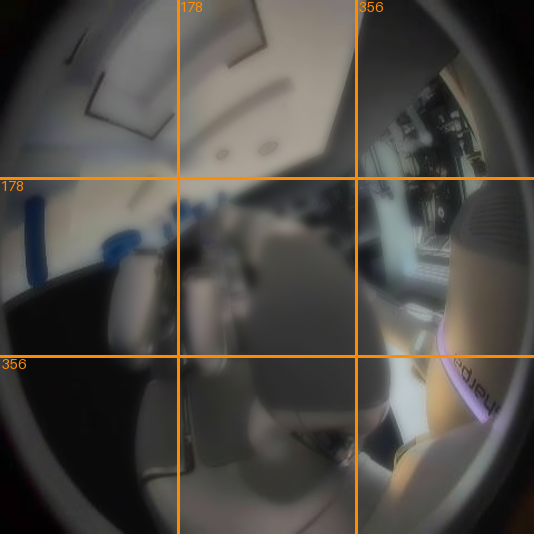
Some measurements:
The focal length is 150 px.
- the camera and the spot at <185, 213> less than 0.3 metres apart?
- yes
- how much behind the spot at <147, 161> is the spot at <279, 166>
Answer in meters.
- 0.125 metres
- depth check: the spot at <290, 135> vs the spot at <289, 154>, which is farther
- the spot at <289, 154>
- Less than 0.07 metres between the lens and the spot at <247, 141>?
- no
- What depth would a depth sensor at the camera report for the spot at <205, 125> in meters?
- 0.082 metres
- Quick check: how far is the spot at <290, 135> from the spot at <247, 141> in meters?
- 0.054 metres
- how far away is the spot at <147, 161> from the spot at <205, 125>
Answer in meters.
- 0.049 metres
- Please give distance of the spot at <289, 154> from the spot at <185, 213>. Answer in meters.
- 0.151 metres
